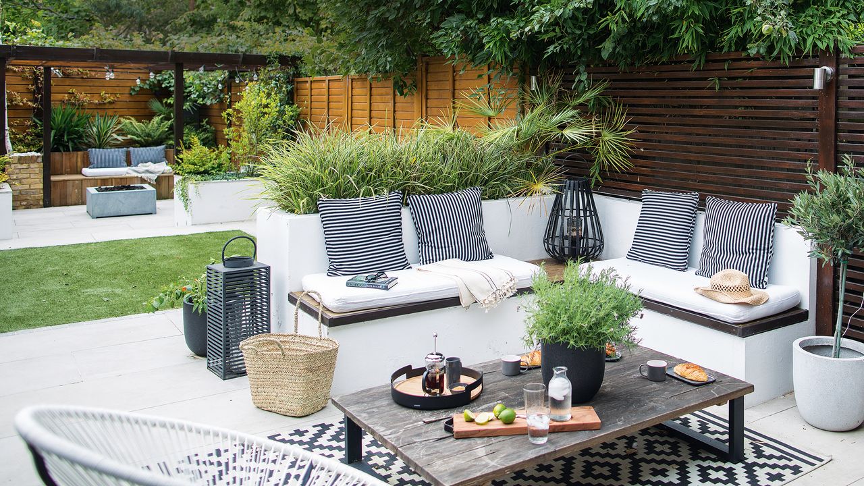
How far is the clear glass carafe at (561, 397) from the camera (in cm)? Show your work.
Opposite edges: (559, 366), (559, 421)
Actual span ~ 21.6 cm
Apparent span = 421 - 366 = 55 px
Focal length ~ 800 px
Distance = focal length * actual span / apparent span = 800 * 21.6 / 55 = 314.2 cm
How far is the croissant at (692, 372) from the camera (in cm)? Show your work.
Opposite edges: (673, 368), (708, 376)
Actual span ~ 16.6 cm
Apparent span = sqrt((708 - 673)**2 + (376 - 368)**2) = 36 px
Distance = focal length * actual span / apparent span = 800 * 16.6 / 36 = 368.9 cm
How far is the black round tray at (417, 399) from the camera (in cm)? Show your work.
Opposite edges: (389, 386), (482, 390)
Actual span ~ 38.5 cm
Apparent span = sqrt((482 - 389)**2 + (390 - 386)**2) = 93 px
Distance = focal length * actual span / apparent span = 800 * 38.5 / 93 = 331.2 cm
